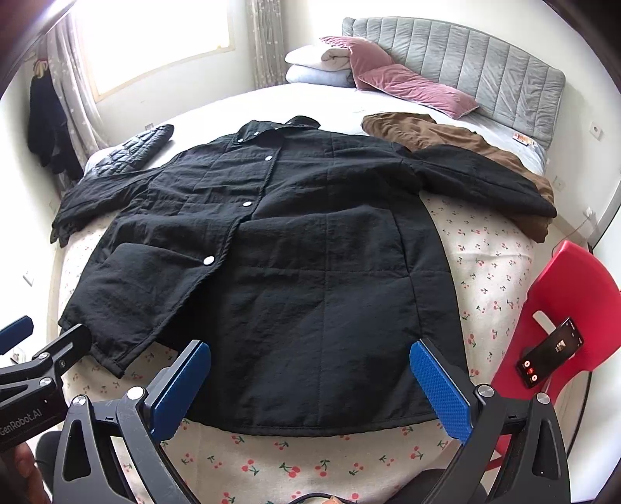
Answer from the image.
what is distance between the point at x=181, y=444 and the point at x=467, y=263
Answer in centimetres. Round it. Tell me briefly.
Answer: Looks like 41 cm.
Compute the depth of the point at x=467, y=263 in camera coordinates. Answer in centimetres. Round it. Tell me briefly.
Answer: About 29 cm from the camera.
How far away does the point at x=368, y=311 sit from the point where this was shot, in centimetres? Round it. Tell me briefly.
Answer: About 22 cm from the camera.
Checking: how far is the point at x=181, y=444 from my camera right now, in centimetres? Round it. Tell me briefly.
Answer: That's 16 cm.
how far is the point at x=374, y=137 from the point at x=292, y=279 in real life
Answer in centimetres. Round it. Tell me briefly.
Answer: Estimated: 39 cm.
Please report the distance between the lens and the point at x=292, y=279. Answer in centimetres. Round it. Tell me briefly.
Answer: Roughly 25 cm from the viewpoint.
